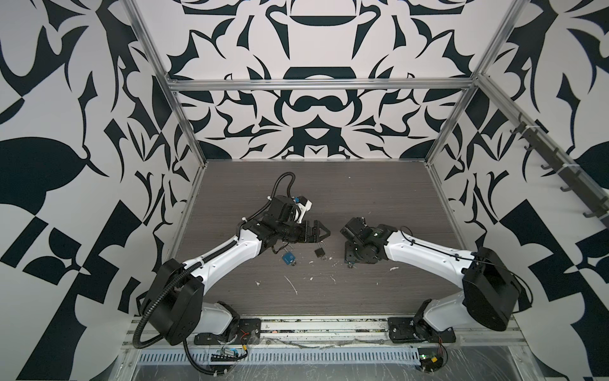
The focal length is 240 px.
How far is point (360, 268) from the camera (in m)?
0.891
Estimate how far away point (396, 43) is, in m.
0.861
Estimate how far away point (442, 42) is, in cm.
85.1
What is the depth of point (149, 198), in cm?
87.1
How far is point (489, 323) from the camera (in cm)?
45.2
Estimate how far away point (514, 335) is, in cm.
76.0
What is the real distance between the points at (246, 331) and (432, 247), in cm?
60.5
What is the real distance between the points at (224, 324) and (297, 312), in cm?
26.0
